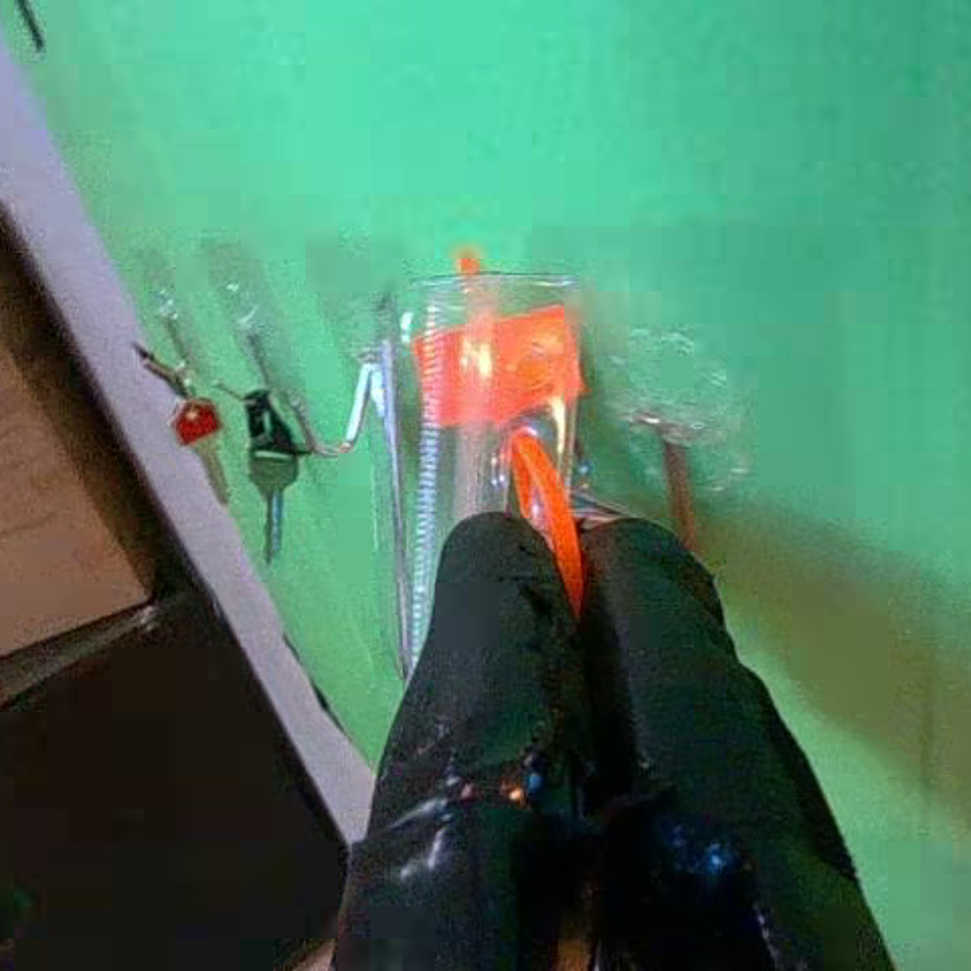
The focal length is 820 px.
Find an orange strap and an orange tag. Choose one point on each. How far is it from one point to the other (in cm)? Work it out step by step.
Orange strap: at (533, 470), depth ~ 11.4 cm
Orange tag: at (488, 373), depth ~ 11.7 cm
Gap across the image ~ 1.5 cm
Depth gap = 11.7 - 11.4 = 0.3 cm
Straight-line distance = sqrt(gap across the image**2 + depth gap**2) = sqrt(1.5**2 + 0.3**2) = 1.5 cm
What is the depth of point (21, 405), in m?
0.731
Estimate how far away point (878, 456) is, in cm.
10.0
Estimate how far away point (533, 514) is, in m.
0.112
